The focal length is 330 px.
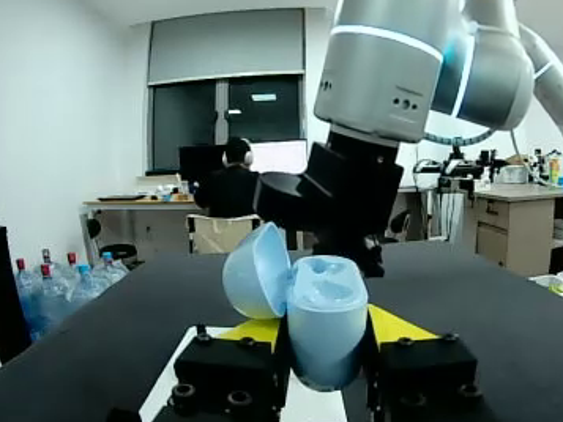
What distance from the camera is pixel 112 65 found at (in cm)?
264.8

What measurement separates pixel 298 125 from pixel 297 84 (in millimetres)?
389

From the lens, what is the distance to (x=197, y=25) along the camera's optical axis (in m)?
2.812

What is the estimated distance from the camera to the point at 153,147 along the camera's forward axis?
3.037m

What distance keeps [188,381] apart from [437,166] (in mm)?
2396

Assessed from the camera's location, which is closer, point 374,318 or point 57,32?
point 374,318

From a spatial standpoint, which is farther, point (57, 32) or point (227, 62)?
point (227, 62)

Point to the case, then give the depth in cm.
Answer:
(325, 326), 9.6 cm

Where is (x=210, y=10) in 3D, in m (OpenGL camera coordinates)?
(-0.722, 1.846, -2.650)

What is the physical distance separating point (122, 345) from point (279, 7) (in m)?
3.083

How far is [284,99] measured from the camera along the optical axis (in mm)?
2900

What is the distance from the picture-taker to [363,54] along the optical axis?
214 millimetres

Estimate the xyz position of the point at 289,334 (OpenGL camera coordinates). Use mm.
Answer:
(2, -41, -105)

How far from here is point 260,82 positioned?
2.909m

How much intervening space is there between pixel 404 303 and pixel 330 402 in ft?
0.745

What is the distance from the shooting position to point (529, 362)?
22.2 centimetres

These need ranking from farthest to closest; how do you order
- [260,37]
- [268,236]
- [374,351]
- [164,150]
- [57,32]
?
[164,150] > [260,37] > [57,32] > [268,236] > [374,351]

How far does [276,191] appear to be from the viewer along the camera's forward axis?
25.4cm
